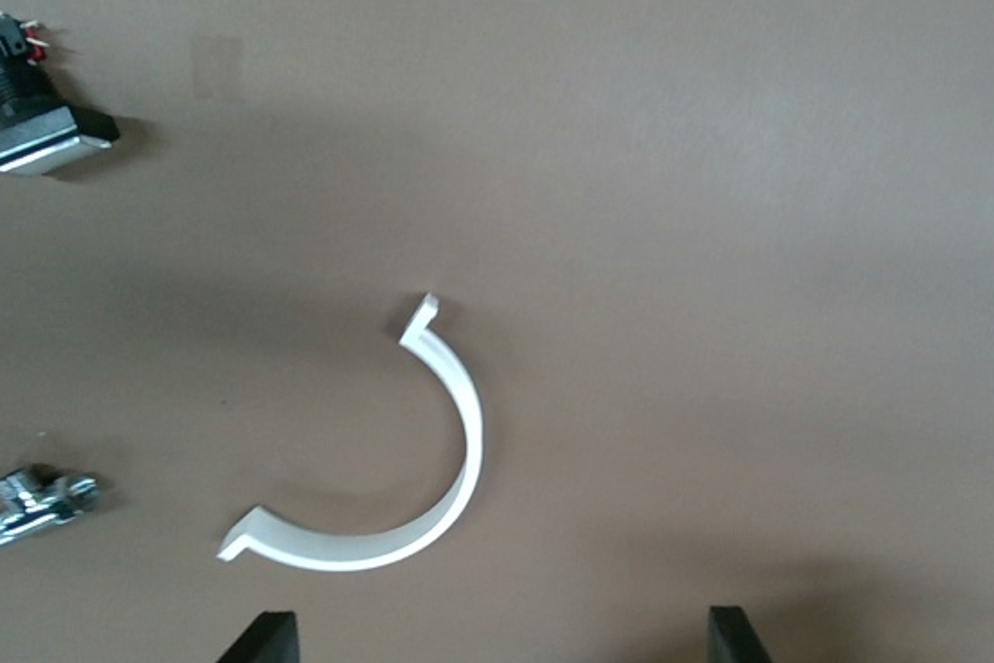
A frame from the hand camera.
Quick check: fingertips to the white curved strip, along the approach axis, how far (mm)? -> 235
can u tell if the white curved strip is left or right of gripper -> left
